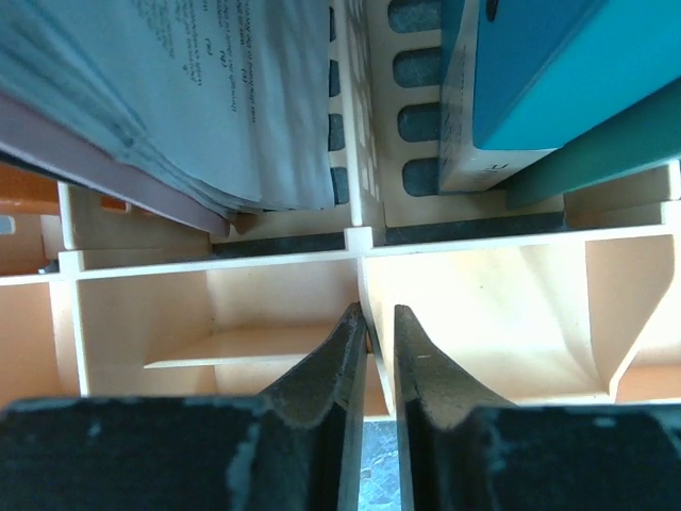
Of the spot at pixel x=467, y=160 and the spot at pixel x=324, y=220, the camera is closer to the spot at pixel x=467, y=160.
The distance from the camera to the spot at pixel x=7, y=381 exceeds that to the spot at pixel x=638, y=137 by 11.5cm.
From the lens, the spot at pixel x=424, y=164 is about 19.6cm away.
